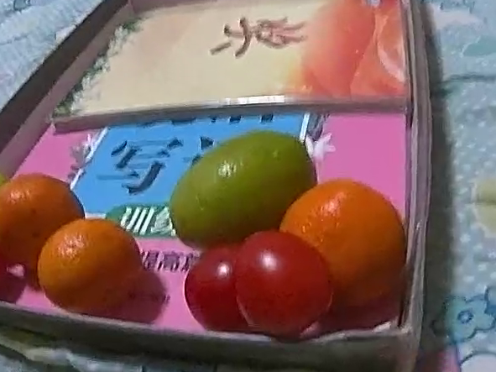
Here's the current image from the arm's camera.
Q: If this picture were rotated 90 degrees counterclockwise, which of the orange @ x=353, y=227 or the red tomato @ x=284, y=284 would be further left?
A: the orange
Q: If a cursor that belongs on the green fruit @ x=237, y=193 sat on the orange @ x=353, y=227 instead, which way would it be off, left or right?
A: right
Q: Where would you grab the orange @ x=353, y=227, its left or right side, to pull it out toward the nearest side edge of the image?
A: right
